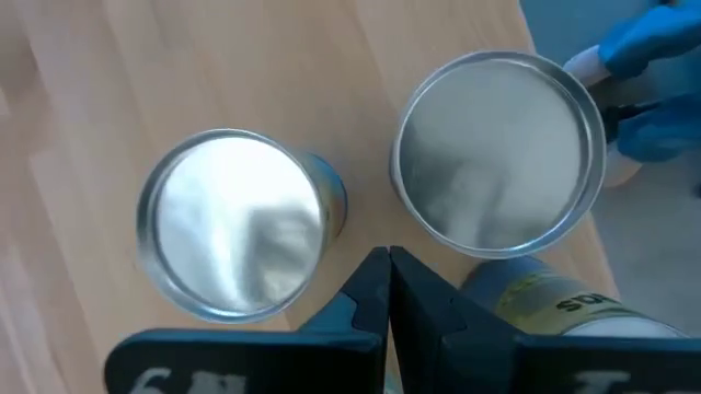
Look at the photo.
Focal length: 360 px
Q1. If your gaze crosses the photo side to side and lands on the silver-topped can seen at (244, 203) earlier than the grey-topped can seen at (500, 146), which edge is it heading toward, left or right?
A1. right

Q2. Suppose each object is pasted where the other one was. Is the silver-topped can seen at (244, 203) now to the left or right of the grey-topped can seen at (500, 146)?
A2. right

